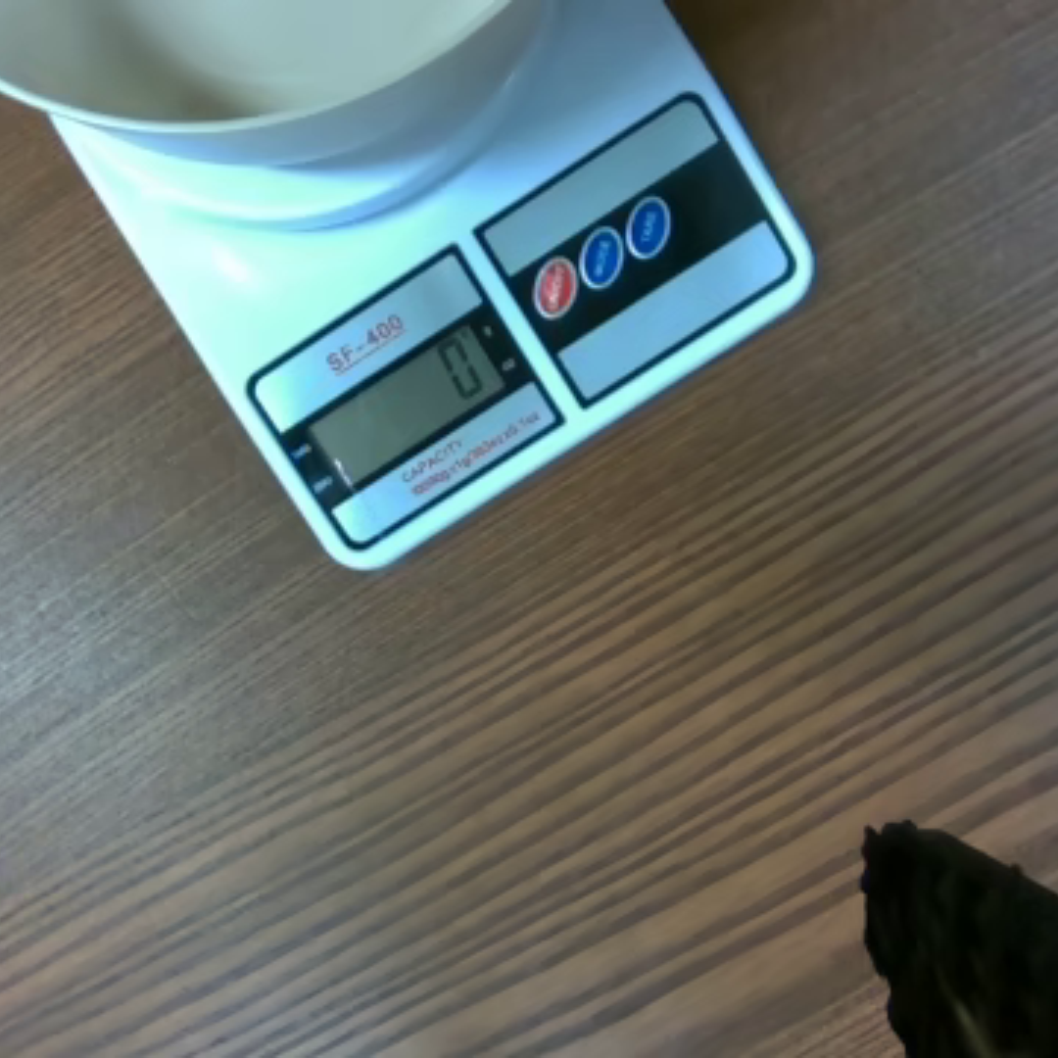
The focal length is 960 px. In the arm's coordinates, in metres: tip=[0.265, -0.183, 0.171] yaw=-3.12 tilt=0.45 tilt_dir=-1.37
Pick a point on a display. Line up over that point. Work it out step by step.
Display: at (442, 383)
Spot straight below the gripper: (499, 641)
Gap right in the image: about -0.015 m
Gap up in the image: about 0.071 m
Image right, in the arm's axes = (cos(yaw), sin(yaw)) = (cos(-3.12), sin(-3.12)) = (-1.000, -0.022)
Image up, in the arm's axes = (-sin(yaw), cos(yaw)) = (0.022, -1.000)
Move = gap right * image right + gap up * image up = -0.015 * (-1.000, -0.022) + 0.071 * (0.022, -1.000) = (0.017, -0.071) m
Goal = tip + move = (0.265, -0.183) + (0.017, -0.071) = (0.282, -0.254) m
Distance to move = sqrt(0.017^2 + (-0.071)^2) = 0.073 m
Lined up before the move (within 0.02 m)? 0.073 >= 0.02, so no
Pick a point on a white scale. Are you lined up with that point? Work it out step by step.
White scale: at (442, 295)
Spot straight below the gripper: (499, 641)
Gap right in the image: about -0.015 m
Gap up in the image: about 0.094 m
Image right, in the arm's axes = (cos(yaw), sin(yaw)) = (cos(-3.12), sin(-3.12)) = (-1.000, -0.022)
Image up, in the arm's axes = (-sin(yaw), cos(yaw)) = (0.022, -1.000)
Move = gap right * image right + gap up * image up = -0.015 * (-1.000, -0.022) + 0.094 * (0.022, -1.000) = (0.017, -0.094) m
Goal = tip + move = (0.265, -0.183) + (0.017, -0.094) = (0.282, -0.277) m
Distance to move = sqrt(0.017^2 + (-0.094)^2) = 0.096 m
Lined up (within 0.02 m)? 0.096 >= 0.02, so no
